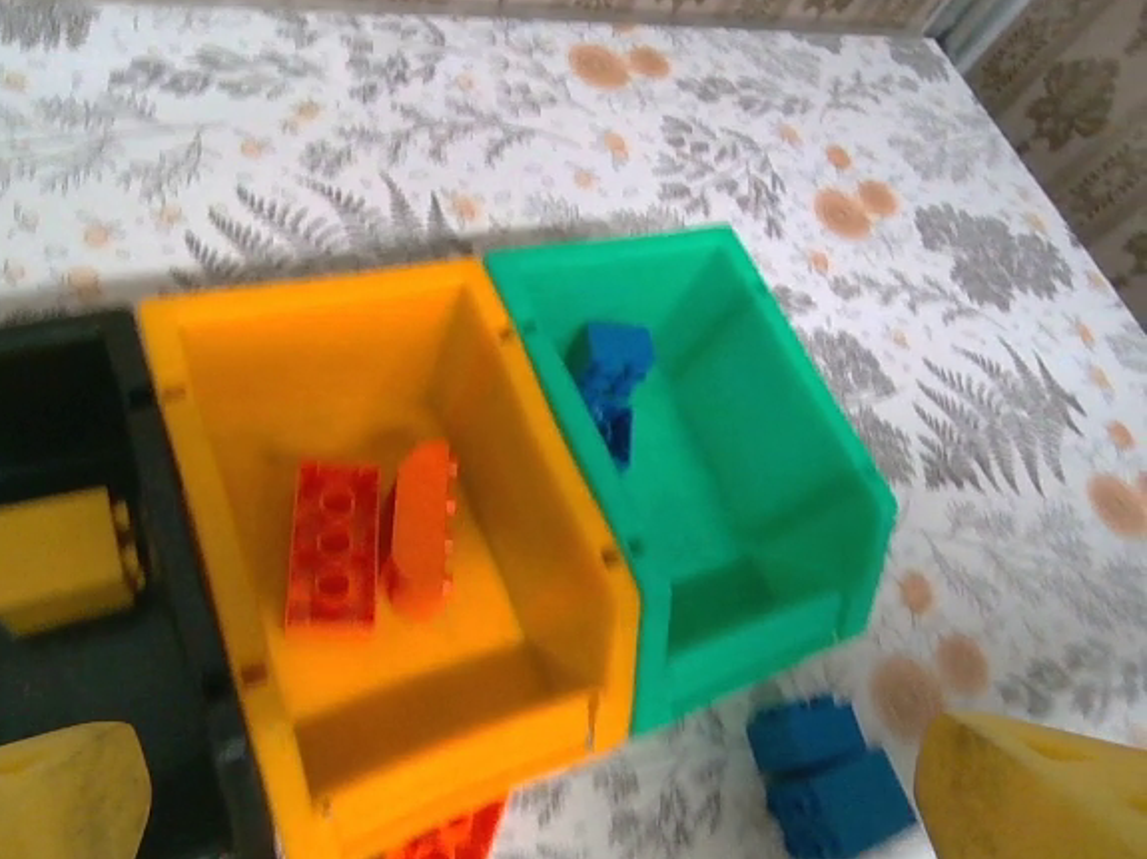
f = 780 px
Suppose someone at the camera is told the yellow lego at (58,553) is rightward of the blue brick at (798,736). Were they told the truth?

no

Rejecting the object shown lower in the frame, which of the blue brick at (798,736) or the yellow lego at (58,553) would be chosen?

the yellow lego

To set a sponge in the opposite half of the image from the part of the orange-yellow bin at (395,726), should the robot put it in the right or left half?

right

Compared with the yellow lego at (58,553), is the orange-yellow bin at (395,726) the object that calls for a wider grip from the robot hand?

yes

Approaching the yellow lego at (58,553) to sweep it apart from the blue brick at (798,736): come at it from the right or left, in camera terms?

right

